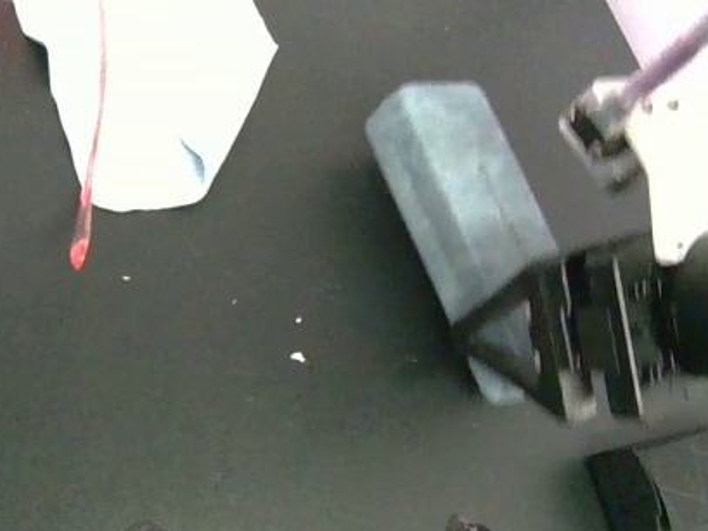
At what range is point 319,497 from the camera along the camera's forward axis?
0.875 feet

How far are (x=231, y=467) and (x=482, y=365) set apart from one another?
13.6 centimetres

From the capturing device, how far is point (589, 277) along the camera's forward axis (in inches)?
10.19

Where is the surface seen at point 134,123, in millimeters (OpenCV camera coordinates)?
(-96, -61, 295)

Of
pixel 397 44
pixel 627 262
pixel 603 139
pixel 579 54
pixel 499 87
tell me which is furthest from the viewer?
pixel 579 54

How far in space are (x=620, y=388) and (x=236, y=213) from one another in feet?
0.574

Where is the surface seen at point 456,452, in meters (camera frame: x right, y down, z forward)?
(0.048, 0.089, 0.321)

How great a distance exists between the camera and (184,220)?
29.0cm

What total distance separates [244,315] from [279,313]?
0.058 ft

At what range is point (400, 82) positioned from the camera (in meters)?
0.436

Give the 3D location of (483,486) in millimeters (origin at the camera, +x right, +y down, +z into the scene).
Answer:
(62, 106, 322)

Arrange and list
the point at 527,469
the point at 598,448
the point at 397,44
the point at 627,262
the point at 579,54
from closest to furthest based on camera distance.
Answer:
the point at 627,262
the point at 527,469
the point at 598,448
the point at 397,44
the point at 579,54

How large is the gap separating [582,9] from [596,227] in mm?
277

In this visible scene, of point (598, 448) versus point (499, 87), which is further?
point (499, 87)

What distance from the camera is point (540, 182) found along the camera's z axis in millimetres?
481

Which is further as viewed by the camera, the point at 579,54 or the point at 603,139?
the point at 579,54

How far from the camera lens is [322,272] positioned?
323mm

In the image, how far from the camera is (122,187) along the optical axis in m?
0.277

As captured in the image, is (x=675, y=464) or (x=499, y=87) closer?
(x=675, y=464)

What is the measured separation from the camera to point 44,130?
0.269 metres

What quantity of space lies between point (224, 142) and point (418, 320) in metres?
0.129

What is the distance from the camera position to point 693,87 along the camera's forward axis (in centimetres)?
68.2

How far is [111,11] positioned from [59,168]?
95mm
